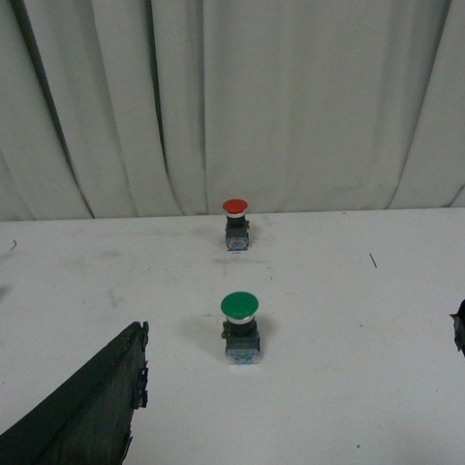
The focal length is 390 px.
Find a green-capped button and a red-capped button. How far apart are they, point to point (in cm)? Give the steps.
Green-capped button: at (239, 305), depth ≈ 38.6 cm
Red-capped button: at (234, 205), depth ≈ 58.1 cm
Difference in the image plane ≈ 11.6 cm
Depth difference = 58.1 − 38.6 = 19.5 cm
Straight-line distance = √(difference in the image plane² + depth difference²) = √(11.6² + 19.5²) = 22.7 cm
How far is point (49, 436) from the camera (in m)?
0.063
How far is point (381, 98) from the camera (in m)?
0.588
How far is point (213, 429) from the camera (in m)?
0.356
